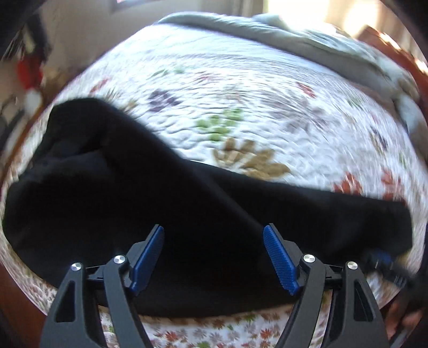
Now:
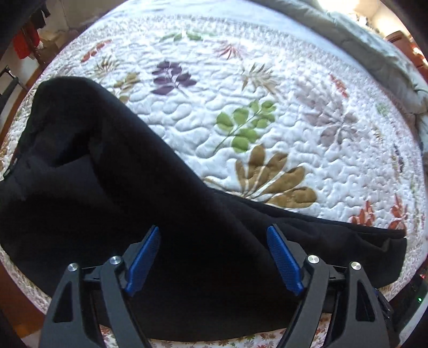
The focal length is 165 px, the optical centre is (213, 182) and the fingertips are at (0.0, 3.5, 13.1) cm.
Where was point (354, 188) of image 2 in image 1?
[330, 163]
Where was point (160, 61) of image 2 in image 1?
[153, 90]
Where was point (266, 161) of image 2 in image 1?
[238, 147]
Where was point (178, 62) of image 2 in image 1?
[167, 90]
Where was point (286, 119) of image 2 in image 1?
[254, 117]
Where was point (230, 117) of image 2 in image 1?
[207, 121]
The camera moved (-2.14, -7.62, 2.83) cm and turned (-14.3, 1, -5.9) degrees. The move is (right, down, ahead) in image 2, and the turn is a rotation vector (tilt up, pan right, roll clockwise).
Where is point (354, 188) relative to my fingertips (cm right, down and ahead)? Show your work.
In image 1: (330, 163)
Lens distortion: too large to triangulate
Depth by eye ≈ 18.6 cm
Right of the camera ≈ 21.8 cm
Down from the camera ≈ 1.0 cm
From the fingertips = (right, down, depth) − fingertips = (21.8, 1.0, 18.6) − (0.0, 3.5, 13.1) = (21.8, -2.5, 5.5) cm
Between the fingers? no
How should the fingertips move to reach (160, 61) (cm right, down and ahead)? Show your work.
In image 1: (153, 90)
Lens distortion: too large to triangulate
Depth by eye ≈ 20.6 cm
Right of the camera ≈ -8.8 cm
Down from the camera ≈ -19.9 cm
From the fingertips = (right, down, depth) − fingertips = (-8.8, -19.9, 20.6) − (0.0, 3.5, 13.1) = (-8.8, -23.4, 7.5) cm
Between the fingers? no
